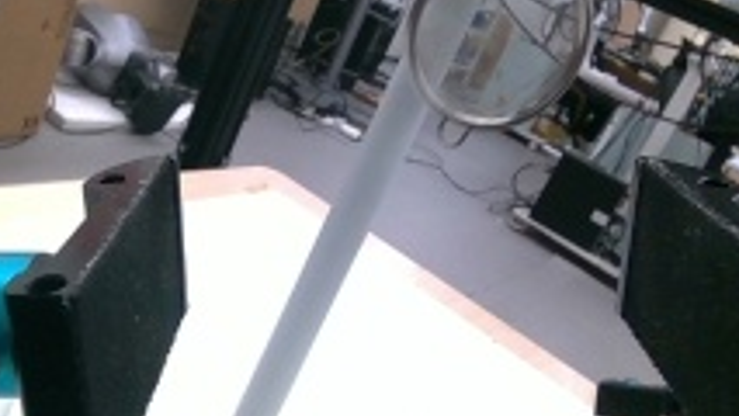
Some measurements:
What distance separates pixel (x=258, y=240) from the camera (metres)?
Roughly 0.620 m
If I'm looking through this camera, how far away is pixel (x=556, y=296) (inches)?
Roughly 110.0 in
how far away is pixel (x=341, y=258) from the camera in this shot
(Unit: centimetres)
Roughly 31.4 cm
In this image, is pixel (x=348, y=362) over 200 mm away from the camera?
Yes
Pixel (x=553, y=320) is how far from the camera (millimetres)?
Roughly 2575 mm
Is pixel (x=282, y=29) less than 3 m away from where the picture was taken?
Yes
